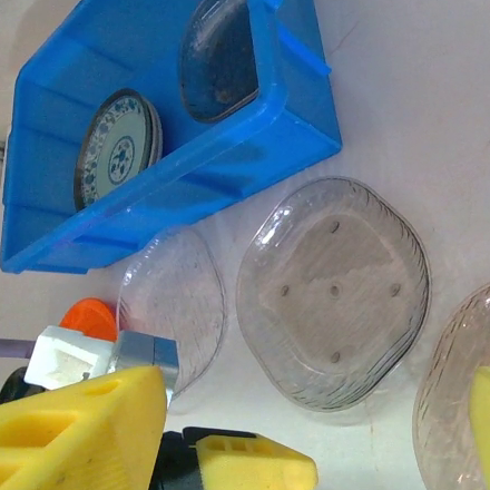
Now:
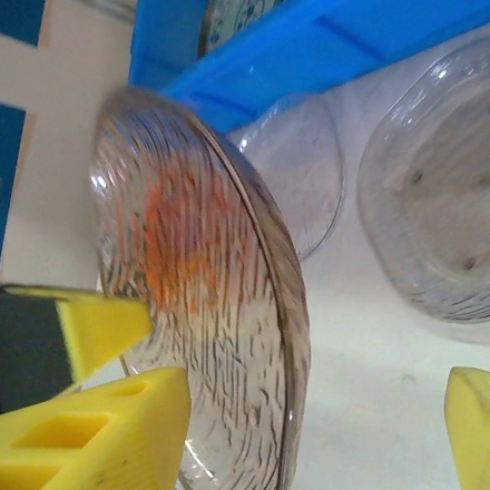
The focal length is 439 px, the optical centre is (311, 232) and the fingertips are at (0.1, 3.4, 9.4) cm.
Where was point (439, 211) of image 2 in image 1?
[306, 317]
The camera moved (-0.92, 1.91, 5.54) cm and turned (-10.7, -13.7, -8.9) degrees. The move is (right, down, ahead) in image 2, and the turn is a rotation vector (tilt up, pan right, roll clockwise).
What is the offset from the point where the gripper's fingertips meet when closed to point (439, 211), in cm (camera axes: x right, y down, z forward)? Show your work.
Same point in image 1: (306, 317)
Lens distortion: small
Corrected for the turn = (306, 317) rotated by (10.7, 13.7, 8.9) degrees = (405, 241)
Parallax in x = 405 - 439 = -34 px
Pixels from centre = 405 - 311 = 94 px
Depth = (focal length * move right - pixels from centre * move ahead) / parallax = (439 * (-0.92) - 94 * 5.54) / (-34) = (-403.88 - 520.76) / (-34) = -924.64 / (-34) = 27.2 cm
Right of the camera = (x - centre x) * depth / focal length = (439 - 311) * 27.2 / 439 = 7.9 cm
Down from the camera = (y - centre y) * depth / focal length = (211 - 232) * 27.2 / 439 = -1.3 cm
Offset = (right, down, depth) - fingertips = (7.9, -1.3, 27.2) - (0.1, 3.4, 9.4) = (7.8, -4.7, 17.8) cm
Would closing now pinch that exact spot? no
